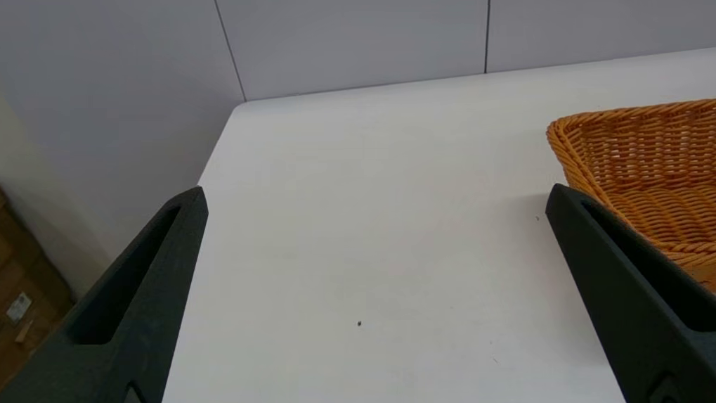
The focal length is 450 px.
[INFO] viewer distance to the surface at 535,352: 35.0 cm
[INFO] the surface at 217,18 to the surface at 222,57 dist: 6.0 cm
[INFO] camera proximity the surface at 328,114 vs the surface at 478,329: the surface at 478,329
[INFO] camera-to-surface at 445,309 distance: 39.1 cm
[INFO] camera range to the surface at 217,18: 69.0 cm
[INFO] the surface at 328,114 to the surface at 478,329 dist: 42.7 cm
